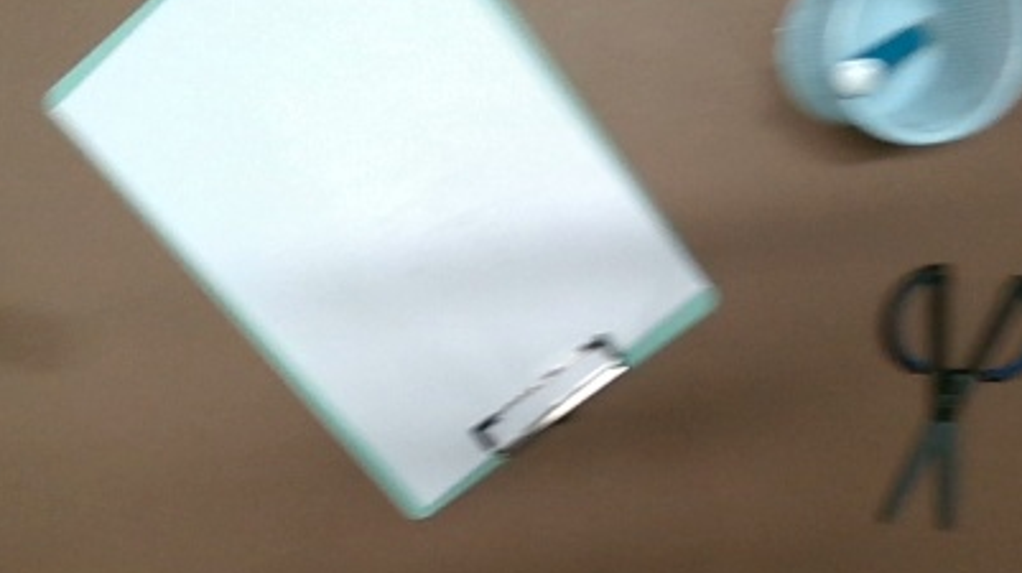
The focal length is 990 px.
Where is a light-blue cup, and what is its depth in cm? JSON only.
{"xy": [916, 42], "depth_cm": 51.4}
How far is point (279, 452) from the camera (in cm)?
58.6
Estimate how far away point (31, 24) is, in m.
0.509
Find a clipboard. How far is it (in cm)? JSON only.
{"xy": [332, 118], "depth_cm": 52.6}
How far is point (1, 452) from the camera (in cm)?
58.1
